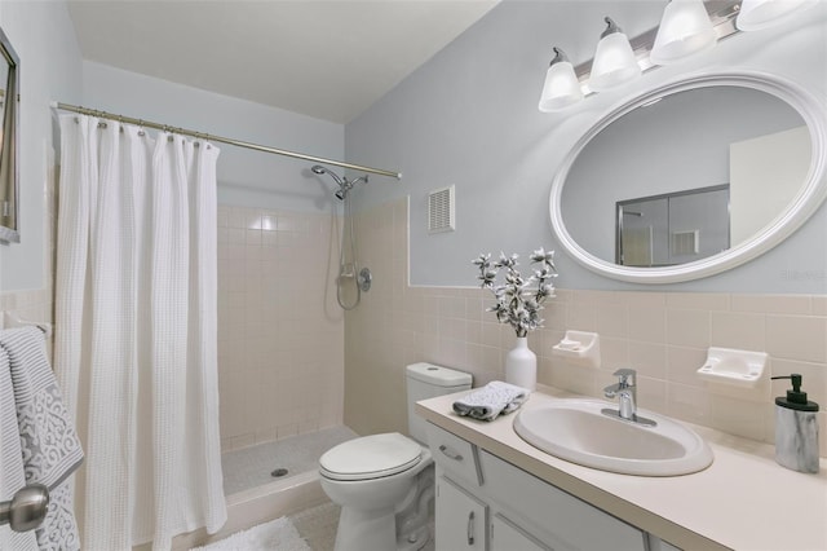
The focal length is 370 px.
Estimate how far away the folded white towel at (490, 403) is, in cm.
116.7
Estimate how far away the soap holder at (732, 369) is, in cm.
94.1
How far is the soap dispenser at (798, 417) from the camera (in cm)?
79.4
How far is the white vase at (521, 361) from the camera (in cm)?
134.4
